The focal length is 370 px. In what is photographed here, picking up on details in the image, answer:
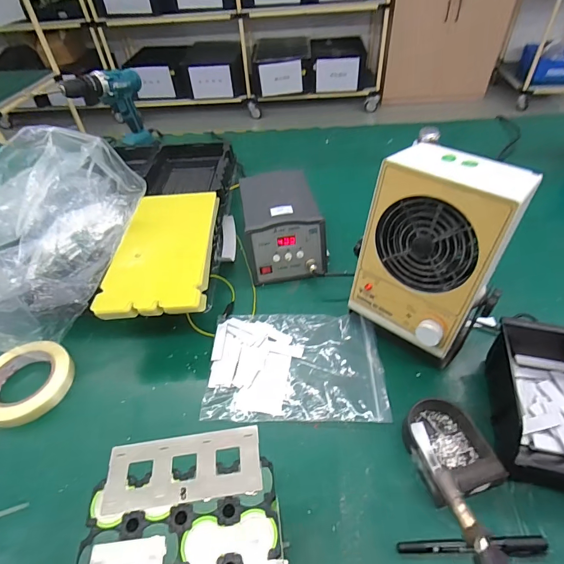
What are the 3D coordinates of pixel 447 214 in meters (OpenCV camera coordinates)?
(0.170, -0.070, 0.375)

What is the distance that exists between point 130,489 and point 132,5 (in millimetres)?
2681

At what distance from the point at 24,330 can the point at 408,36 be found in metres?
2.576

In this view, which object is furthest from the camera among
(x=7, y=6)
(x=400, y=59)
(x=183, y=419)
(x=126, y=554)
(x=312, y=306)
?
(x=400, y=59)

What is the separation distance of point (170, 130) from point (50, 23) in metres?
0.832

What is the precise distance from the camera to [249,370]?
499 mm

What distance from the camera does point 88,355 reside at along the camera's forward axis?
535mm

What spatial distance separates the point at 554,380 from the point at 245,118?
2.471m

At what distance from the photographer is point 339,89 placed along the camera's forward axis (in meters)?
2.361

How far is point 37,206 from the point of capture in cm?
54.1

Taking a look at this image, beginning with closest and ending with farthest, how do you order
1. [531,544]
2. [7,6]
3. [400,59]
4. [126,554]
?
1. [126,554]
2. [531,544]
3. [7,6]
4. [400,59]

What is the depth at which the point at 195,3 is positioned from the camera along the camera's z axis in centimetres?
212.5

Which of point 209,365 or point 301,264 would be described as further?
point 301,264

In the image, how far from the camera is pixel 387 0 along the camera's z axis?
2.050 metres

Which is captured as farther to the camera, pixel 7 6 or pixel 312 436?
pixel 7 6

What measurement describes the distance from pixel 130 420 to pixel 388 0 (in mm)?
2488

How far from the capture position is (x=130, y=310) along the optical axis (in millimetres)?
480

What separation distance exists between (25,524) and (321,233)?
515 mm

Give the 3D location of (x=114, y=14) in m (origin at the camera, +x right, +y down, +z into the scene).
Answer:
(-1.012, -1.612, 2.204)

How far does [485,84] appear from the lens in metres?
2.267

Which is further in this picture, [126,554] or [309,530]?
[309,530]

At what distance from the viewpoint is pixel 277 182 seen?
2.080 feet

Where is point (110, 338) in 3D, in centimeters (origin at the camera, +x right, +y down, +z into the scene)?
(-26.2, 8.5, 55.6)
